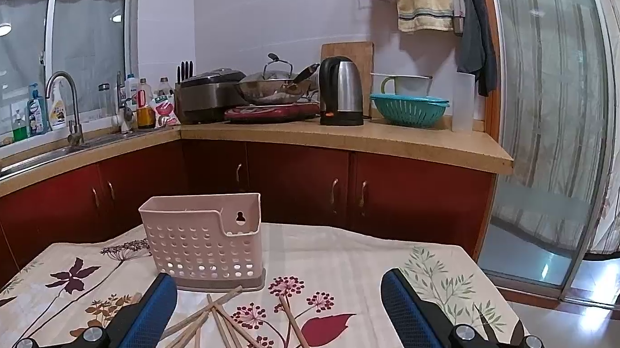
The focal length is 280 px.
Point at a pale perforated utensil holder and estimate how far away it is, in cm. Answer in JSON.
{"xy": [203, 240], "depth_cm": 39.1}
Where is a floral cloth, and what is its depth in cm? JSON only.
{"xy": [326, 273], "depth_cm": 46.0}
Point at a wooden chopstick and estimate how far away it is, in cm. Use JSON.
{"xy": [284, 302], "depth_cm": 39.6}
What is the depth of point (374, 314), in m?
0.359
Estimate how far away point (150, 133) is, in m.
0.993
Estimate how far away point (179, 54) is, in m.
1.538
